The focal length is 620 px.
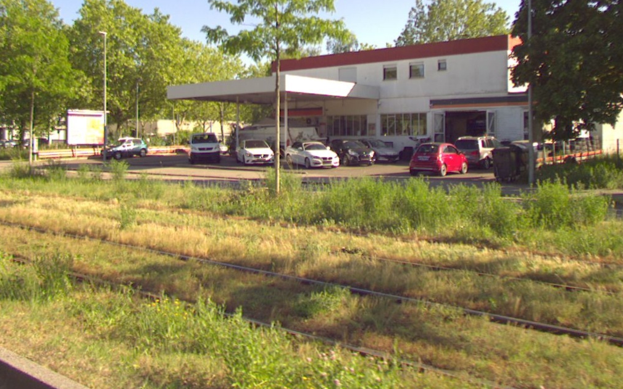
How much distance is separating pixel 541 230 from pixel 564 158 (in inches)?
798

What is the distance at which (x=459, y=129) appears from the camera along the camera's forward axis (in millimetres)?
42796

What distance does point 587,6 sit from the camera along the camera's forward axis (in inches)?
877

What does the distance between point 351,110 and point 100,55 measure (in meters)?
23.5

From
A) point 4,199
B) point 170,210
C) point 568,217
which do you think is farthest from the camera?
point 4,199

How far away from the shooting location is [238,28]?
43.6 feet

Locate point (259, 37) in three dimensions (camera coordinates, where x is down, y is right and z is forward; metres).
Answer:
(-3.53, -1.23, 13.95)

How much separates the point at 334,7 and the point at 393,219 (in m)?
5.33

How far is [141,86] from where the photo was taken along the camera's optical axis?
6266cm

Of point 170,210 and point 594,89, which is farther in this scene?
point 594,89

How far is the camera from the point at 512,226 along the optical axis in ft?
30.2

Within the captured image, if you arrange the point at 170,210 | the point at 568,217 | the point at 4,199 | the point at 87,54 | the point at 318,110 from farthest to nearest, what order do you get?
the point at 87,54, the point at 318,110, the point at 4,199, the point at 170,210, the point at 568,217

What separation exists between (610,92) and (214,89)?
75.1 feet

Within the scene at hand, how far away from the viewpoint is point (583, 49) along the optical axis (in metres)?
21.0

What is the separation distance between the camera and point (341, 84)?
126ft

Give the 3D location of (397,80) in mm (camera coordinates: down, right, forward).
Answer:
(-7413, 5675, 41132)

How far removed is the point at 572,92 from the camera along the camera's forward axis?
20.6 meters

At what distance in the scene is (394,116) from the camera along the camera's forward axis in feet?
167

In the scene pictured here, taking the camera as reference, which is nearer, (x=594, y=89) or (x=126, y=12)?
(x=594, y=89)

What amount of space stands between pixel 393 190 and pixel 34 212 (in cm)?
658

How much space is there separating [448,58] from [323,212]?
3006 cm

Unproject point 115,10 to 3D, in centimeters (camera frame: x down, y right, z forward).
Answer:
(-1612, -1773, 5329)

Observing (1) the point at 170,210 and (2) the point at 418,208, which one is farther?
(1) the point at 170,210
